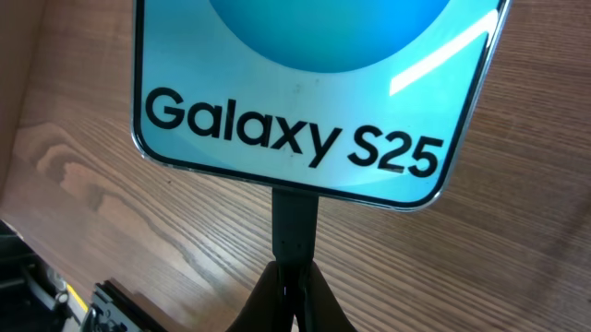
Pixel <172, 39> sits 0.060 metres from the camera.
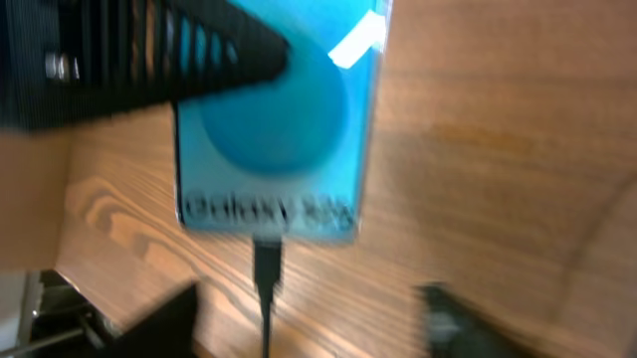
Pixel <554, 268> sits 0.240 metres from the camera.
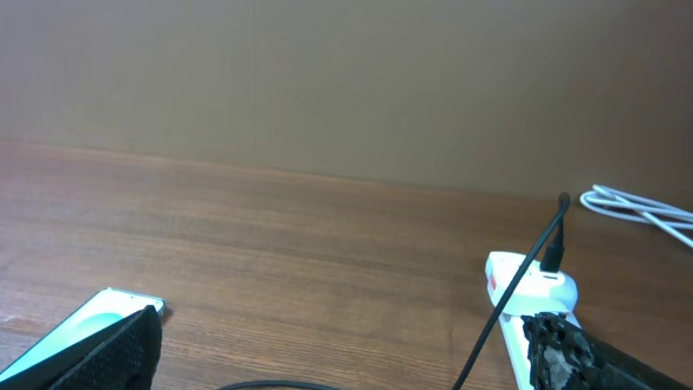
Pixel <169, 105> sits 0.627 metres from the camera.
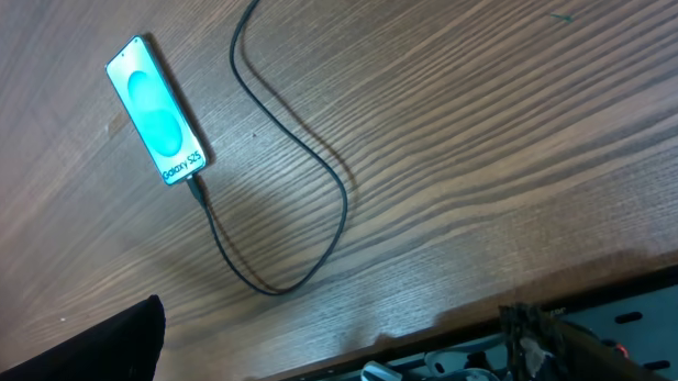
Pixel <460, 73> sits 0.264 metres from the camera.
